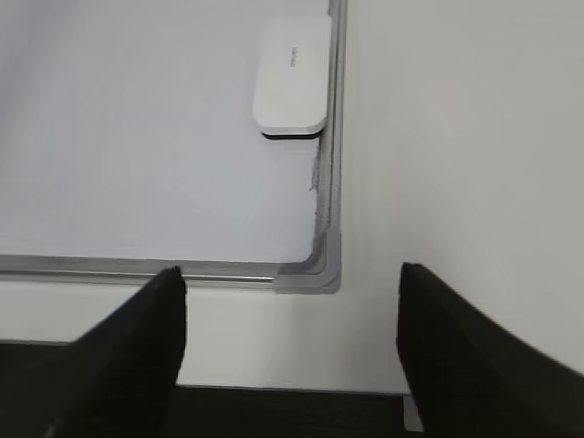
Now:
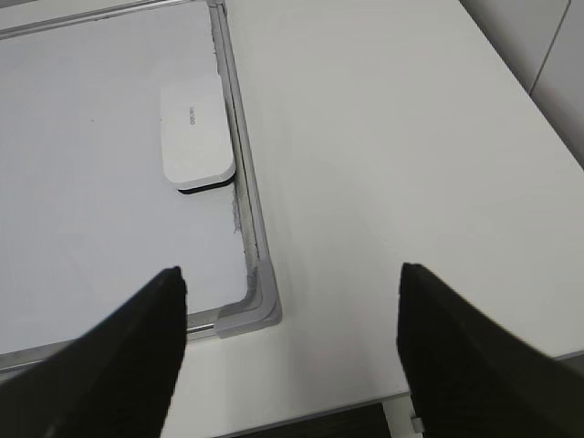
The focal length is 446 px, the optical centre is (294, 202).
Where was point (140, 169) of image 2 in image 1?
[229, 102]
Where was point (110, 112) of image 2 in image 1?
[210, 35]
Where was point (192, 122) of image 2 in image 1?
[292, 64]
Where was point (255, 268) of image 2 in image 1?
[324, 233]
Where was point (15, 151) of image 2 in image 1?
[113, 55]
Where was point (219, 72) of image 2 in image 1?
[330, 13]
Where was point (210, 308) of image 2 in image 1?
[272, 262]
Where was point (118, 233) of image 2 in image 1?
[196, 162]
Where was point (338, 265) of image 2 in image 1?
[409, 251]
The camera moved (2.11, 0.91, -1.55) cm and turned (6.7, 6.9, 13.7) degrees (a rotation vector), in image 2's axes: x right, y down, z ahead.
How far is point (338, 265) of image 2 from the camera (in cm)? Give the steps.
Match in image 1: (409, 251)
Lens distortion: small
With the camera's turn undone = (409, 251) rotated by (-6.7, -6.9, -13.7) degrees = (369, 280)
Parallax in x = 369 - 338 = 31 px
Pixels from centre = 369 - 294 = 75 px
Depth = (focal length * move right - pixels from centre * move ahead) / parallax = (446 * 2.11 - 75 * (-1.55)) / 31 = (941.06 - (-116.25)) / 31 = 1057.31 / 31 = 34.1 cm
